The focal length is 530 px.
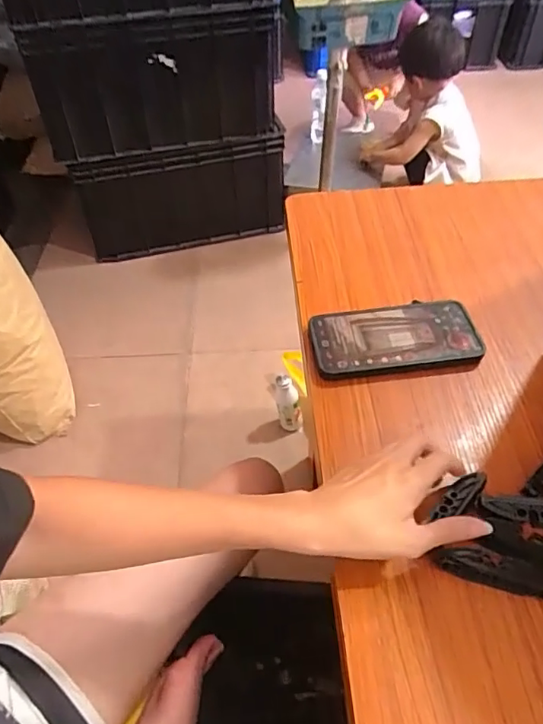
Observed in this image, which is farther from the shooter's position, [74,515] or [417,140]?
[417,140]

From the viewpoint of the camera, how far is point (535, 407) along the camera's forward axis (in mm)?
468

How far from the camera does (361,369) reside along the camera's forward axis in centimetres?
50.5

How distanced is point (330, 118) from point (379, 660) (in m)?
1.374

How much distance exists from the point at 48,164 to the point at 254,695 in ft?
6.100

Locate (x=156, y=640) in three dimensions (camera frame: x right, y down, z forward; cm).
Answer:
(-11.9, 28.8, 53.5)

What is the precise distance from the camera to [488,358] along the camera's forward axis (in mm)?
523

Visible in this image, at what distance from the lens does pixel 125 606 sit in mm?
502

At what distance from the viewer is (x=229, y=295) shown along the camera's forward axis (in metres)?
1.601

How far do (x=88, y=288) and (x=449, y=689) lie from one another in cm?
152.2

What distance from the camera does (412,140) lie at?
164.1 cm

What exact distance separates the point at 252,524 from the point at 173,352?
1120mm

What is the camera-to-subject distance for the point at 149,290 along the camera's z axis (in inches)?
62.99

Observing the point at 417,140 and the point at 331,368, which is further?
the point at 417,140

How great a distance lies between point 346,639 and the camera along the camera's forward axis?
350 mm

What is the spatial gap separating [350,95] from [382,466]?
212.1 centimetres

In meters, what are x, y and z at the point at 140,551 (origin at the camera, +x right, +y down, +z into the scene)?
(-0.089, 0.129, 0.353)

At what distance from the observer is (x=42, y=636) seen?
1.604 ft

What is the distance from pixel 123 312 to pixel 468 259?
1.086m

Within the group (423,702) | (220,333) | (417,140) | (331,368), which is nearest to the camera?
(423,702)

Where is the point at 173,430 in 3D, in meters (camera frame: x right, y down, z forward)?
(-0.233, 0.164, 1.250)

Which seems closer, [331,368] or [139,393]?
[331,368]

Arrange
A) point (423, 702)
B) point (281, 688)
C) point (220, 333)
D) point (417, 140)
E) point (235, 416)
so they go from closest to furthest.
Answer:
1. point (423, 702)
2. point (281, 688)
3. point (235, 416)
4. point (220, 333)
5. point (417, 140)
